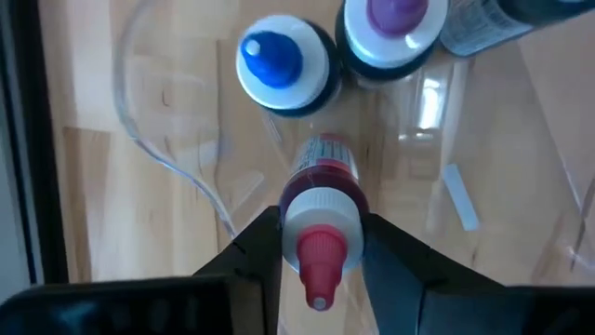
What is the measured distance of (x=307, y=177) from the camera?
104mm

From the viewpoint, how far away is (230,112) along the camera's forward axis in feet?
0.754

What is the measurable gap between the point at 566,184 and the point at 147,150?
307 millimetres

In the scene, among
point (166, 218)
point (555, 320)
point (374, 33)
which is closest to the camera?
point (555, 320)

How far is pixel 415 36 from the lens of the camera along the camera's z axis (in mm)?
107

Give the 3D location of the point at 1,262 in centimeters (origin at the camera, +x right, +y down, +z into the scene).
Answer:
(-27.7, 8.6, 27.7)

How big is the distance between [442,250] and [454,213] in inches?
1.14

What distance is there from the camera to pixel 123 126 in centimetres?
24.9

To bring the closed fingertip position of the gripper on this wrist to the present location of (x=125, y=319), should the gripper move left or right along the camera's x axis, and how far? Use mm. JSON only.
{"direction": "left", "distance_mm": 31}

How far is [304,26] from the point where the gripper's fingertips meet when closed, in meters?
0.075

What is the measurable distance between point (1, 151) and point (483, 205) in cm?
38.2

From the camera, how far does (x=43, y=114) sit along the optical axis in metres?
0.249

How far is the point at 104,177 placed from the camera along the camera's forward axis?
0.261 m

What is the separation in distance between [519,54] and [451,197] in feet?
0.329

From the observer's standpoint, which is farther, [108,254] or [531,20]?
[108,254]

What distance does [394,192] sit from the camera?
21.7cm

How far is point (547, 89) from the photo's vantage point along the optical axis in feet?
0.617

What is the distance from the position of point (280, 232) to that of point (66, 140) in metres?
0.271

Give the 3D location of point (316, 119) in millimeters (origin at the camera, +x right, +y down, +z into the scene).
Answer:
(12, -37, 219)

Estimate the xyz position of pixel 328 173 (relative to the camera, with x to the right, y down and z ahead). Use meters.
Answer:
(0.010, 0.001, 0.105)

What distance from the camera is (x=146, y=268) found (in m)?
0.269

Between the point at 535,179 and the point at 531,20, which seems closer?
the point at 531,20

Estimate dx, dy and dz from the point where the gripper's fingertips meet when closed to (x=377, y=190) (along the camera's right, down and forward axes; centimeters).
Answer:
(4.6, -0.5, 10.9)

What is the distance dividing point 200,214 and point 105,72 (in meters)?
0.140

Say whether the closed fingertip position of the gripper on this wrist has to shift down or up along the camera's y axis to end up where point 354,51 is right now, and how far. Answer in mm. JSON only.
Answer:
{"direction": "up", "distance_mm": 65}

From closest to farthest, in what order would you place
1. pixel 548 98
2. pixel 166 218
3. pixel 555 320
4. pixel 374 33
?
pixel 555 320, pixel 374 33, pixel 548 98, pixel 166 218

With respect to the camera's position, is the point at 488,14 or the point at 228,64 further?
the point at 228,64
